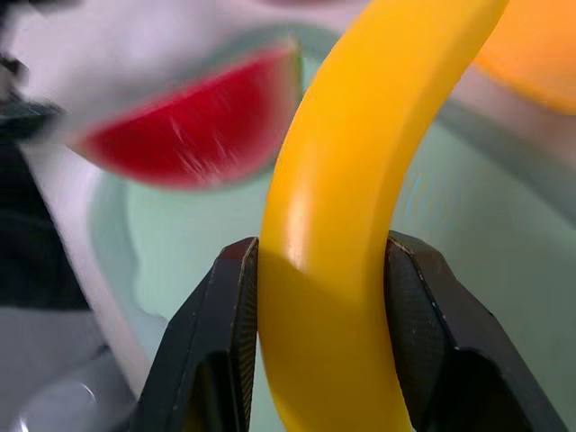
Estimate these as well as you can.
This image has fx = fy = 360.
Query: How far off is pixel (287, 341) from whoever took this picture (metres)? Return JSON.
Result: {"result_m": 0.08}
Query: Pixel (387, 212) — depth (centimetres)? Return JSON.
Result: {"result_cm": 8}
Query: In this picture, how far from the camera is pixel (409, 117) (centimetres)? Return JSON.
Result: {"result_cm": 8}
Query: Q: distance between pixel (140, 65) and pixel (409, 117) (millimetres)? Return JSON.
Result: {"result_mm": 271}
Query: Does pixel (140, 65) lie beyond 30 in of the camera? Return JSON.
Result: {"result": false}
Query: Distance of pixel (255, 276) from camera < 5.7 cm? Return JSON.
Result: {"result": false}
